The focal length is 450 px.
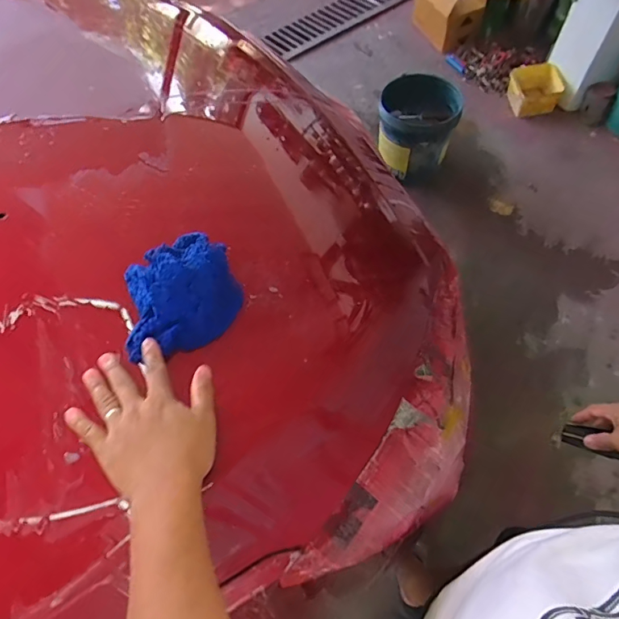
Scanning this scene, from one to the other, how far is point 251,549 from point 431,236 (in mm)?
630

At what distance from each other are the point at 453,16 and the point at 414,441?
259.8cm

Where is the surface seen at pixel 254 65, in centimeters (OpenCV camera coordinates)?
(-15.4, -67.9, 126.1)

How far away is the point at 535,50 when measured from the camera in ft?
7.362

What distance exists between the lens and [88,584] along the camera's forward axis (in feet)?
1.360

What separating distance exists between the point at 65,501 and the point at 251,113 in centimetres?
113.4

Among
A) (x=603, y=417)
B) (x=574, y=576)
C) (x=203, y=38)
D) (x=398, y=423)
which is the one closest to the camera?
(x=574, y=576)

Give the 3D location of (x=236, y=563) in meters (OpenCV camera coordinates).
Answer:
(-0.076, 0.264, 0.472)

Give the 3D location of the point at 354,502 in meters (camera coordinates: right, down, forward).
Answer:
(0.054, 0.229, 0.538)

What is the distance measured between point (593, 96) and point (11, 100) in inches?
91.34

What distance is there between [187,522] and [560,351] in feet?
5.079

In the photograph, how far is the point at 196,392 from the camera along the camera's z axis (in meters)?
0.482

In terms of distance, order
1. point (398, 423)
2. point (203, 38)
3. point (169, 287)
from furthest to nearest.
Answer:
point (203, 38) > point (398, 423) > point (169, 287)

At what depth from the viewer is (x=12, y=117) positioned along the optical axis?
0.733 metres

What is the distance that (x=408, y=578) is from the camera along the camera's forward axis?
3.871ft

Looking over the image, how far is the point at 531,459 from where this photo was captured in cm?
142.6

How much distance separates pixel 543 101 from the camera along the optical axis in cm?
207.0

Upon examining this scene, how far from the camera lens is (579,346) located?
62.17 inches

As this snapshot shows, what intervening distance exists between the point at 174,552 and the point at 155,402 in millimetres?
147

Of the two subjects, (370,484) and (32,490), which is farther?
(370,484)

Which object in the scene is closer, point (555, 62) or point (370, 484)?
point (370, 484)

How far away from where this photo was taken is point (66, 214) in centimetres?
62.3

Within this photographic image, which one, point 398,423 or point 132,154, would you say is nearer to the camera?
point 398,423
